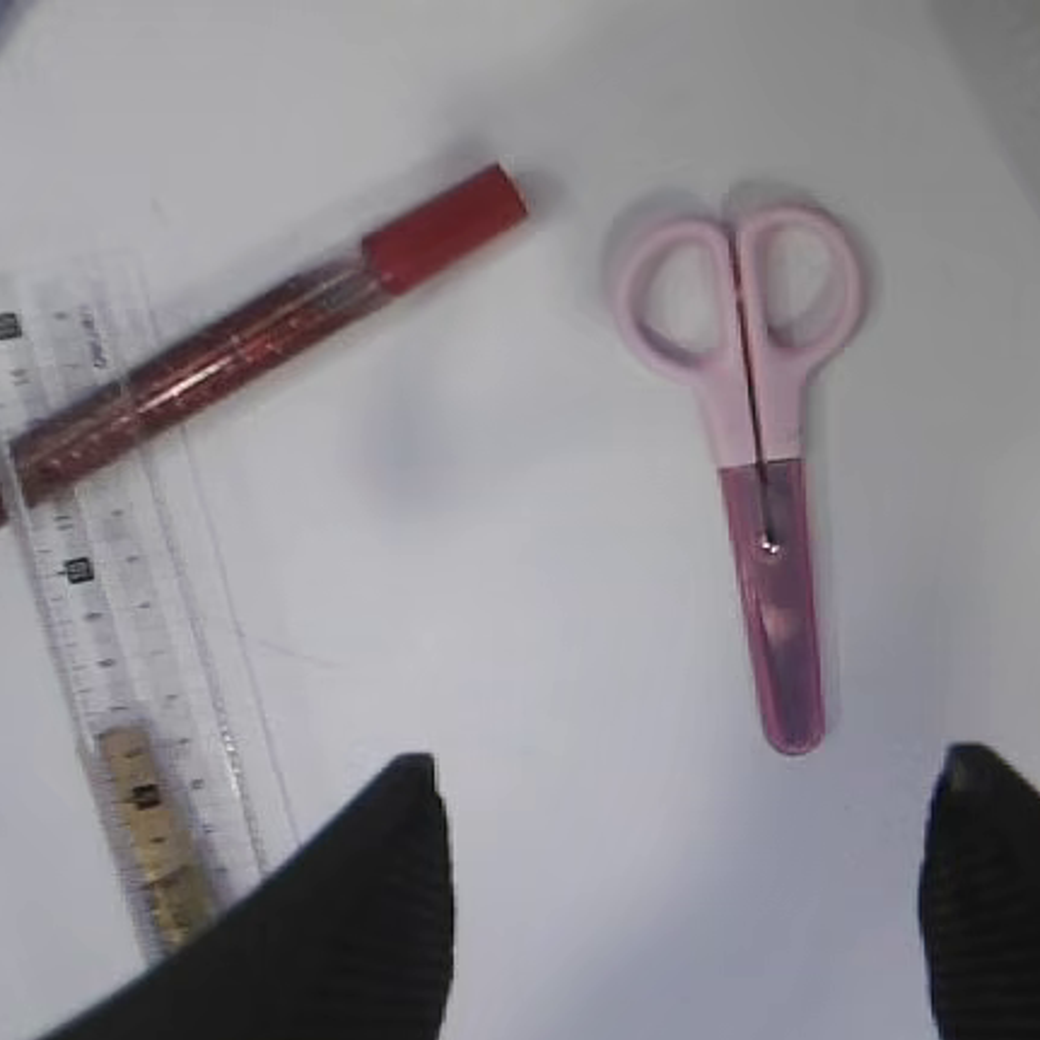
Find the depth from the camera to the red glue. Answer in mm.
240

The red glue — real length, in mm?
118

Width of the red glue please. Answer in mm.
15

